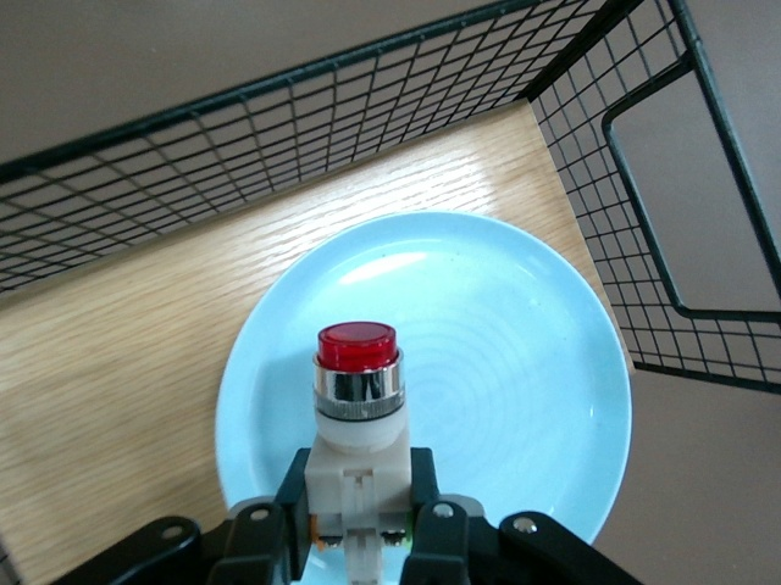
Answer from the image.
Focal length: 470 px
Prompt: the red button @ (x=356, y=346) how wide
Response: 0.022 m

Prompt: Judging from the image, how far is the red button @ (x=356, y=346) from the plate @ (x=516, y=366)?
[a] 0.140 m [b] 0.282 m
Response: [a]

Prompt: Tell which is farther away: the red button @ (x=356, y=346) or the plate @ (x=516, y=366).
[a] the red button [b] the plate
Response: [b]

